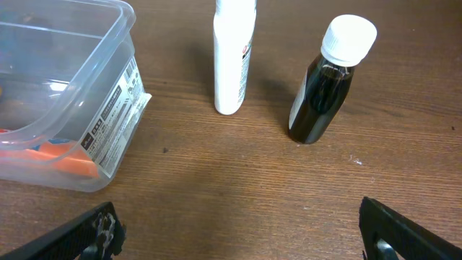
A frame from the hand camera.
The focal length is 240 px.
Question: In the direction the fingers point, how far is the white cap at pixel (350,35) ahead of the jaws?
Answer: about 8.9 cm

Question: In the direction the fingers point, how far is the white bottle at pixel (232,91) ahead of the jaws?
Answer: about 14.2 cm

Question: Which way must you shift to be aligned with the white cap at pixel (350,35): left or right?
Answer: right

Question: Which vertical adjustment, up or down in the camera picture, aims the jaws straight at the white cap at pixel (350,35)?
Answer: up

